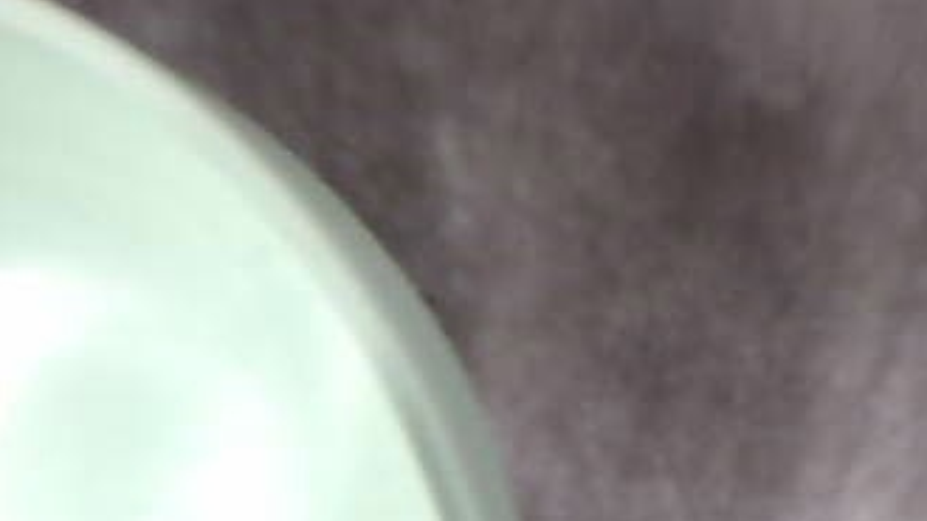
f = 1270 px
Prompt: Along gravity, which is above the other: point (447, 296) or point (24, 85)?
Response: point (24, 85)

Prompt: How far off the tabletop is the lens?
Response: 15.0 centimeters

